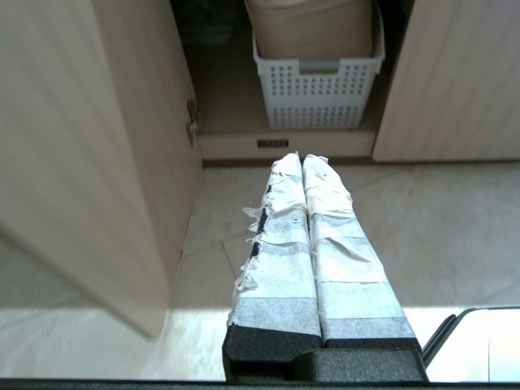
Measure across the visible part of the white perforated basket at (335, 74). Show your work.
Real size ~ 24.6 cm
Endpoints: (262, 91), (381, 64)
Apparent size = sqrt((381 - 262)**2 + (91 - 64)**2) = 122 px
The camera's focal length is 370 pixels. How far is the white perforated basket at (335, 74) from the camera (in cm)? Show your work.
Distance = focal length * real size / apparent size = 370 * 24.6 / 122 = 74.6 cm
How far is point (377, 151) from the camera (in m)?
0.828
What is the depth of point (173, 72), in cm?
67.0
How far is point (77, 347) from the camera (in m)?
0.701
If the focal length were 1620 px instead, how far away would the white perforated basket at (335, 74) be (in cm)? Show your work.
Distance = focal length * real size / apparent size = 1620 * 24.6 / 122 = 326.7 cm
